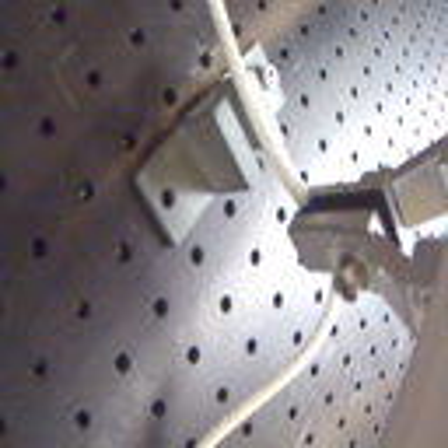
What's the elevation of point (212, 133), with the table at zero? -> It's 22 mm up.
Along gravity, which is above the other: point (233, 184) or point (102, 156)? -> Point (233, 184) is higher.
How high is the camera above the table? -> The camera is at 142 mm.
